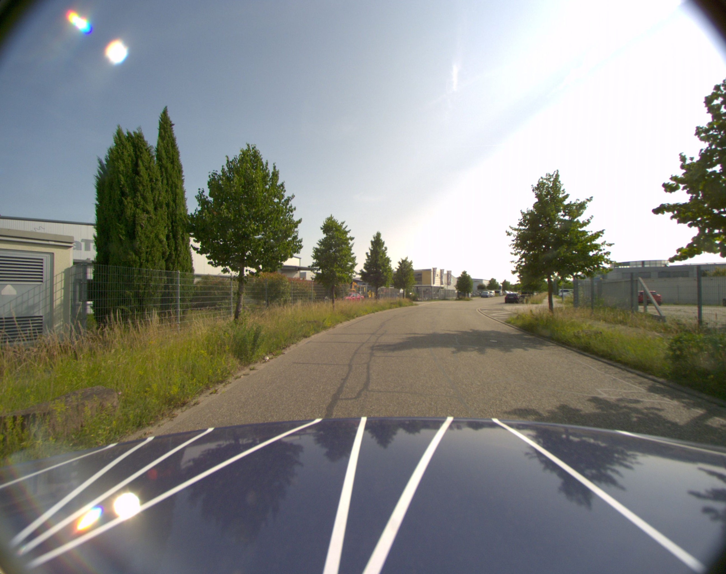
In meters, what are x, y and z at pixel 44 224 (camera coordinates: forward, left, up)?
(23.18, 29.11, 5.96)

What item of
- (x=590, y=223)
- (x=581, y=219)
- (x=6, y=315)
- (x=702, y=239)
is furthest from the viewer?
(x=581, y=219)

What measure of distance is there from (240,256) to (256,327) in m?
1.97

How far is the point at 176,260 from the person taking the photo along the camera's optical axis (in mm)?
8842

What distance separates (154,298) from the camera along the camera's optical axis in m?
7.88

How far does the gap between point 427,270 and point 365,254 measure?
52.4 m

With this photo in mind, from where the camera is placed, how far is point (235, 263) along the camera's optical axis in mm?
6693

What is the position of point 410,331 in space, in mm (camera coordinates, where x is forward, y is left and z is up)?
(9863, -1772, -1625)

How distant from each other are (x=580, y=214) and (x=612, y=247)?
1.55 m

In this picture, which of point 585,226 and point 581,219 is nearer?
point 585,226

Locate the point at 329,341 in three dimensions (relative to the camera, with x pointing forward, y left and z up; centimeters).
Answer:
(857, 117, -172)

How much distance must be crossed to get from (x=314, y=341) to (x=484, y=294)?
66.0 metres

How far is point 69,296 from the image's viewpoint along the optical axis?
6.33 metres

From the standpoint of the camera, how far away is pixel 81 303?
18.6ft

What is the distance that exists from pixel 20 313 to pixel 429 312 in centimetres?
1771

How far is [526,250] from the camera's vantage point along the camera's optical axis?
33.5ft

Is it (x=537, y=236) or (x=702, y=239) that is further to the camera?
(x=537, y=236)

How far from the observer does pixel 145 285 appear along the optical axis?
24.8 feet

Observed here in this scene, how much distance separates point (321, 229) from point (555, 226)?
1050cm

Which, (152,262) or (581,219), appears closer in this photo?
(152,262)

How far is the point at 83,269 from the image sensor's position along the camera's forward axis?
225 inches

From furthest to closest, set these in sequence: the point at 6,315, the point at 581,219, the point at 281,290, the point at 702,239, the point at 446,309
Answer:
the point at 446,309, the point at 281,290, the point at 581,219, the point at 6,315, the point at 702,239

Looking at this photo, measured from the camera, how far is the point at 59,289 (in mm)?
6309
